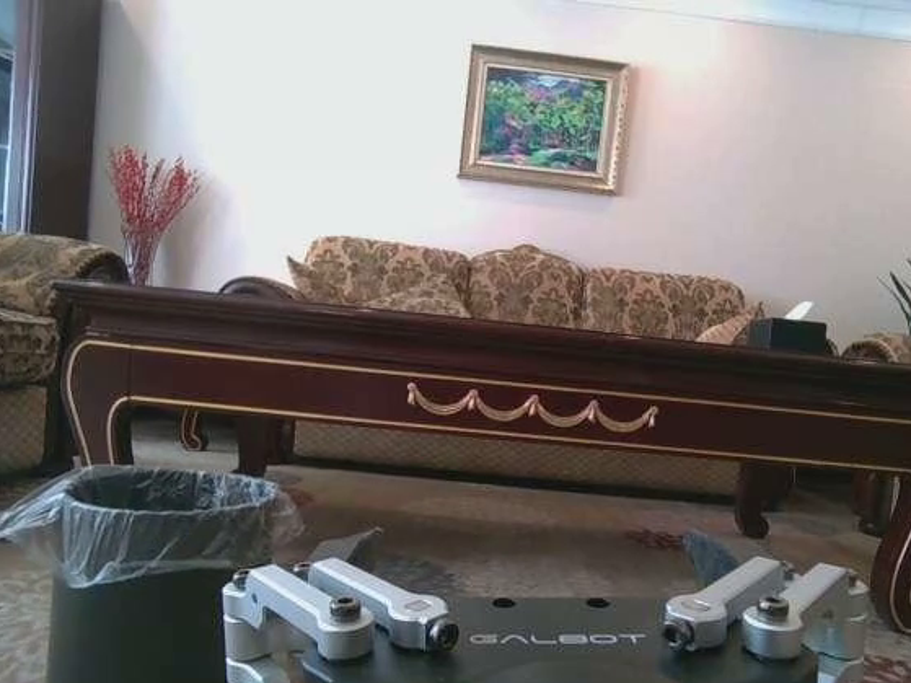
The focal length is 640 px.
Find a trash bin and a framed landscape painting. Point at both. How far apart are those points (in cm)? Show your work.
Trash bin: pixel (140, 545), depth ~ 59.4 cm
Framed landscape painting: pixel (541, 113), depth ~ 315.2 cm
Difference in the image plane ~ 163.1 cm
Depth difference = 315.2 - 59.4 = 255.8 cm
Distance = sqrt(difference in the image plane**2 + depth difference**2) = sqrt(163.1**2 + 255.8**2) = 303.4 cm
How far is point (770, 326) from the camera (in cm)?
134.3
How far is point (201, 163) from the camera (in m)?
3.119
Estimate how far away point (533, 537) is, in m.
1.660
